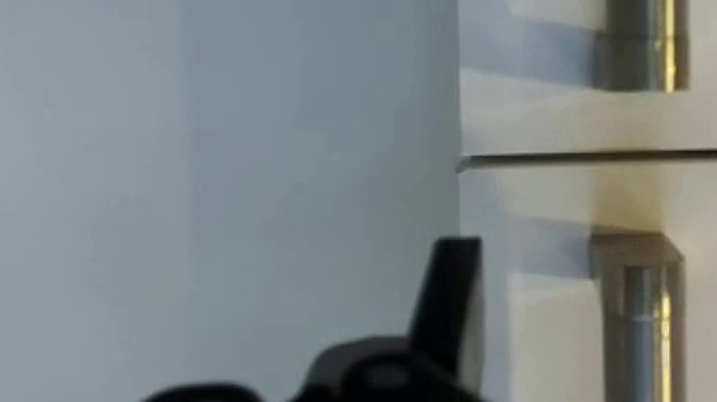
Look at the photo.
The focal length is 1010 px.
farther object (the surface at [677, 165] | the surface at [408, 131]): The surface at [408, 131].
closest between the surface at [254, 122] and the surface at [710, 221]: The surface at [710, 221].
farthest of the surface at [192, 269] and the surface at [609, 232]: The surface at [192, 269].
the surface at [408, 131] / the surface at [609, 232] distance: 12.6 in.
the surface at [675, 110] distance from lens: 8.4 in.
